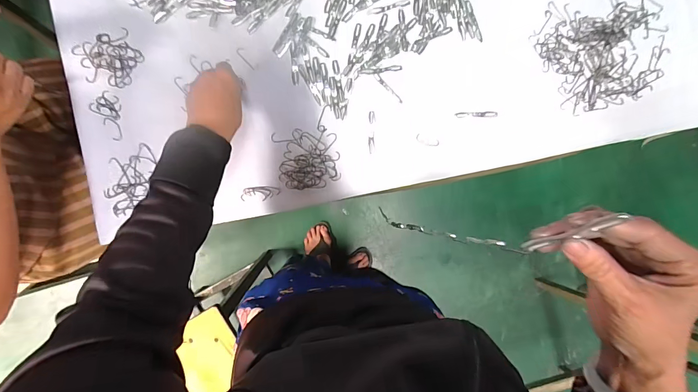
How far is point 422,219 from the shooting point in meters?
1.246

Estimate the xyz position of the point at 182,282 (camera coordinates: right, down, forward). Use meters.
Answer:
(-0.157, 0.082, 0.316)

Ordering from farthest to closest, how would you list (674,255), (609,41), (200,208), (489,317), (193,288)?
1. (489,317)
2. (193,288)
3. (609,41)
4. (200,208)
5. (674,255)

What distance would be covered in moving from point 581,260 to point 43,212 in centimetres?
68.8

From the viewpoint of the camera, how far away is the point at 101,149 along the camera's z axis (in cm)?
49.9

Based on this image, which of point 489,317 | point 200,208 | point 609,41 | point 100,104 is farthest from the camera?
point 489,317

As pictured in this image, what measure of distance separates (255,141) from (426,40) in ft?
1.011

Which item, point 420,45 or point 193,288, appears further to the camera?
point 193,288

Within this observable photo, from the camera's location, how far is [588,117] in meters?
0.551

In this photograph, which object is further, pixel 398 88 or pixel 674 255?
pixel 398 88

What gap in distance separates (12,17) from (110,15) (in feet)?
2.167

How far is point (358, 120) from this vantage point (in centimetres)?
52.6

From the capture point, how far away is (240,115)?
1.344 ft

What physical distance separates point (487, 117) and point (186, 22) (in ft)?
1.588

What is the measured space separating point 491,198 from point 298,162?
3.693ft

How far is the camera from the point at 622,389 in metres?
0.250

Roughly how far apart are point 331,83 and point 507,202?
1.124 metres

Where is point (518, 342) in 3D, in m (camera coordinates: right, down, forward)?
(0.687, 0.594, 1.376)

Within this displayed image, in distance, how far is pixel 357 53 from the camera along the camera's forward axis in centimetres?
52.5

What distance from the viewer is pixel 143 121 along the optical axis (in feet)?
1.662

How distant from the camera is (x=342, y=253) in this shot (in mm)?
1302

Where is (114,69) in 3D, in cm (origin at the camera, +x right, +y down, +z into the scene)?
(-35.0, -18.8, 50.3)
